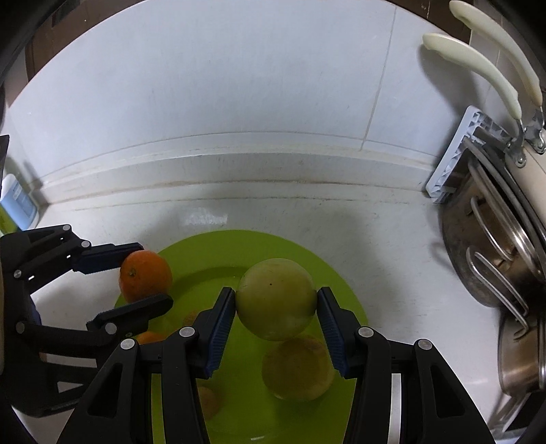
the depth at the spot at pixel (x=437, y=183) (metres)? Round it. Around 0.24 m
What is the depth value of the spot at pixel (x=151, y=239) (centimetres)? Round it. Around 21 cm
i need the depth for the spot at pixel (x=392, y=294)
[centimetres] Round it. Around 18 cm
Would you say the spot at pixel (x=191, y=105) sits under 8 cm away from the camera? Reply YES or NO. NO
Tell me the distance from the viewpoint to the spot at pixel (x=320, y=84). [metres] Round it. Around 0.18 m
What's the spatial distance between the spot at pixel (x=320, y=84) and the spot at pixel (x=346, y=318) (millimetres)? Around 215 mm
